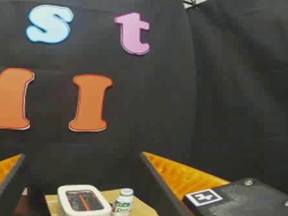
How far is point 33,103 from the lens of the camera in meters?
0.79

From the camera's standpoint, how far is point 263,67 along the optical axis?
99.9 centimetres

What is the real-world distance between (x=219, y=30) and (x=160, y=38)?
406mm

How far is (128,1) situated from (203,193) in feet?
3.90

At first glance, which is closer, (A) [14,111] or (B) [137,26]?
(A) [14,111]

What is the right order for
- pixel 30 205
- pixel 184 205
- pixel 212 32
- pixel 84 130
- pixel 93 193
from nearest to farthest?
pixel 184 205, pixel 30 205, pixel 93 193, pixel 84 130, pixel 212 32

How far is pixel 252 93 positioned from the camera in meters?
1.05

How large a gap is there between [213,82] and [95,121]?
2.419ft

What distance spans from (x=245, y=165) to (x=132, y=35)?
1.00m

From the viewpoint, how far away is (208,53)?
1.26 m

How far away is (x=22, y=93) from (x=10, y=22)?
1.237 feet

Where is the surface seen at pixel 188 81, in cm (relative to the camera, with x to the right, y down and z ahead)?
(27.3, -17.4, 125.8)

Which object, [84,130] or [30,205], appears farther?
[84,130]

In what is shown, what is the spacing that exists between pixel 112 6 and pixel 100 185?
3.411ft

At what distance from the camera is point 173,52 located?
119.3 centimetres

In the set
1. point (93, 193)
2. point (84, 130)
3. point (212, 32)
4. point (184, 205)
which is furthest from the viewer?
point (212, 32)

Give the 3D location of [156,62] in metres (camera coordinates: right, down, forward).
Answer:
(0.071, -0.278, 1.119)

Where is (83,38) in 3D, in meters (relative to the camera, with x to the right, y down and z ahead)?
(-0.269, -0.367, 0.898)

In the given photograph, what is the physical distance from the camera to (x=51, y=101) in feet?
2.70

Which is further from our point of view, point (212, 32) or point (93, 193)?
point (212, 32)

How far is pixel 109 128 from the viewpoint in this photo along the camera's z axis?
968 millimetres

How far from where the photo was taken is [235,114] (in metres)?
1.11

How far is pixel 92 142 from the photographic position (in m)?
0.93
